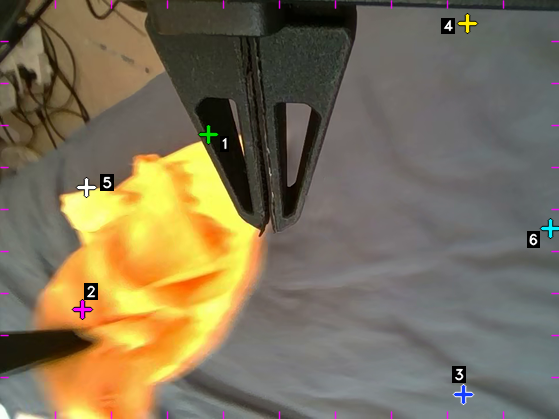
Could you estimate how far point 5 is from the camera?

45 centimetres

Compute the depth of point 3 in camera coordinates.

33 centimetres

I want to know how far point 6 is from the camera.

25 centimetres

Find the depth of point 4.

23 centimetres

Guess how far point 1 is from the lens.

9 centimetres

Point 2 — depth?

30 centimetres

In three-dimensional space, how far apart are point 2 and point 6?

35 centimetres

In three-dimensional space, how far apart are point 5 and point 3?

45 centimetres

